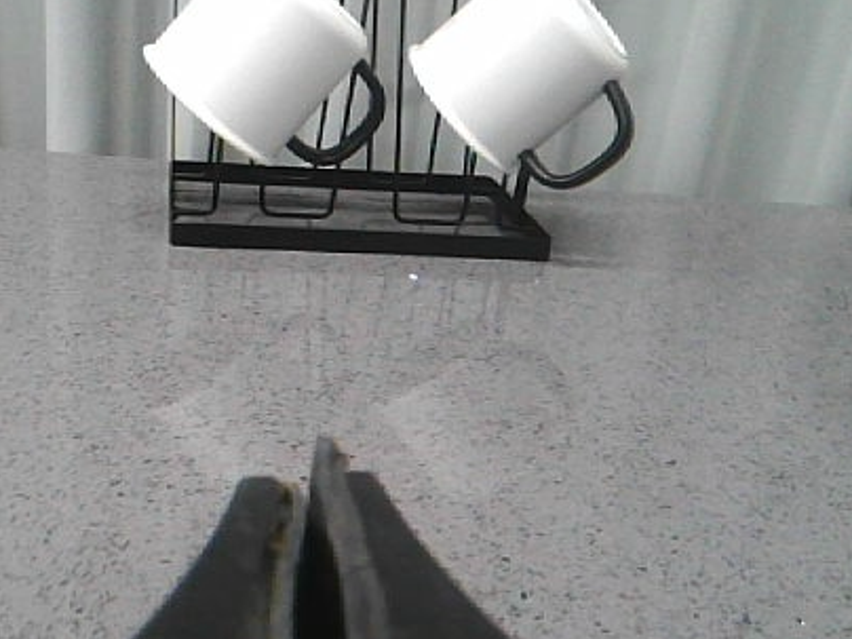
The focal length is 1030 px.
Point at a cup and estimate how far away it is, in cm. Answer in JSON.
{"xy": [260, 47], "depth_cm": 52.9}
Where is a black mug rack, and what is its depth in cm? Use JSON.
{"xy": [410, 207], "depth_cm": 68.9}
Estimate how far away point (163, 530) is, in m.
0.342
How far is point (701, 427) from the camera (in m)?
0.444
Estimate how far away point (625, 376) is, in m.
0.484
